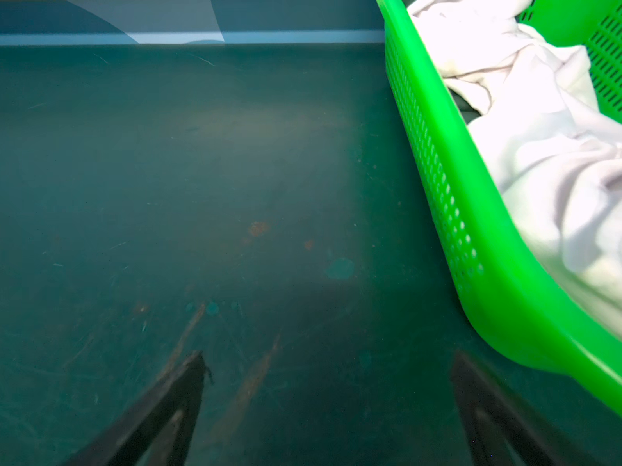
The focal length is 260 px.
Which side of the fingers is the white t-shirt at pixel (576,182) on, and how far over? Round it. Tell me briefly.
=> About 0.13 meters right.
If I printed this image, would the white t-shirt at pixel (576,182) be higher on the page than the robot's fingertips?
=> Yes.
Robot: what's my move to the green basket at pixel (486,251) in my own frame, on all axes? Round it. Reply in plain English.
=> 0.06 meters right, 0.04 meters up and 0.01 meters forward in the hand's frame.
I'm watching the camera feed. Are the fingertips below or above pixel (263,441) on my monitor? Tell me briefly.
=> The fingertips appear above pixel (263,441) in the picture.
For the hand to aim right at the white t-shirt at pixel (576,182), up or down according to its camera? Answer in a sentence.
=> Move the hand up.
